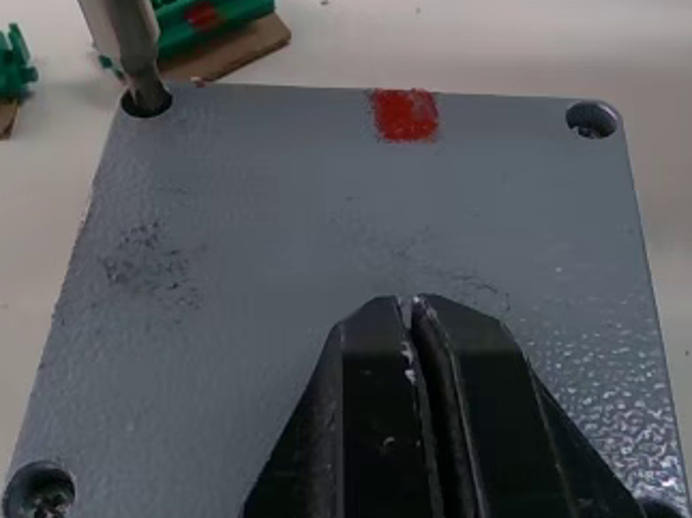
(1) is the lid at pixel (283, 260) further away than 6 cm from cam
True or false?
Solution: true
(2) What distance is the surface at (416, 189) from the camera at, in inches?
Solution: 4.8 in
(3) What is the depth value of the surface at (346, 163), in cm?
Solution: 12.5 cm
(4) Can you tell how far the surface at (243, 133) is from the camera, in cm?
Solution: 12.7 cm
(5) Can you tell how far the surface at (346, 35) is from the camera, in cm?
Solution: 22.5 cm
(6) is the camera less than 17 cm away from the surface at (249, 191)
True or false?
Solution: true
